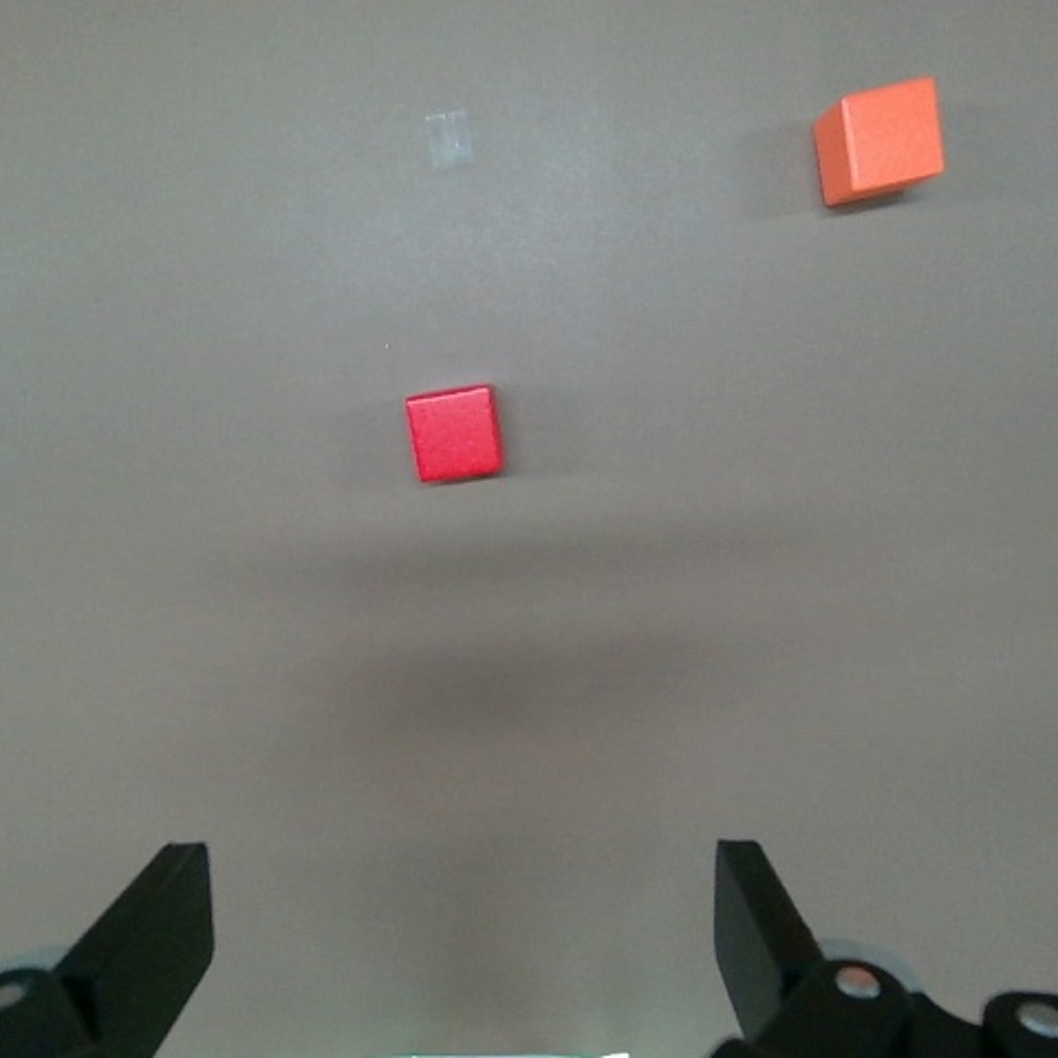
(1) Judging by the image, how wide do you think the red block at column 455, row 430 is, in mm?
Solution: 52
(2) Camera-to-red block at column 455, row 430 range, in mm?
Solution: 493
